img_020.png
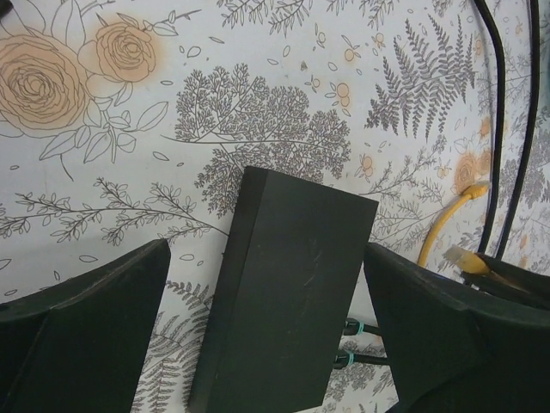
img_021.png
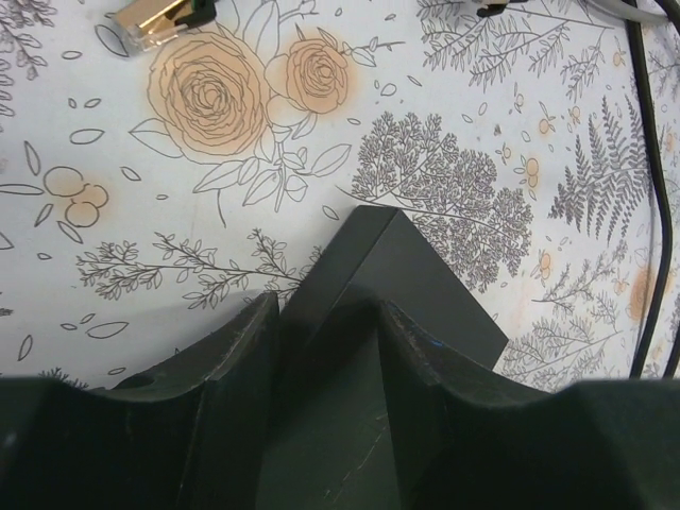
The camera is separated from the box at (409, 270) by 168 mm.
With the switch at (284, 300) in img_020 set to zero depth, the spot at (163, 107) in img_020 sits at -37 mm.
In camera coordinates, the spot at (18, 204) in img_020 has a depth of 146 mm.
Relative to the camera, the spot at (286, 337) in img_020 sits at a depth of 217 mm.
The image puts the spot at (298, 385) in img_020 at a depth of 233 mm.
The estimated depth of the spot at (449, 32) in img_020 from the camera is 287 mm.
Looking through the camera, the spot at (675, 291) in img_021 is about 378 mm away.
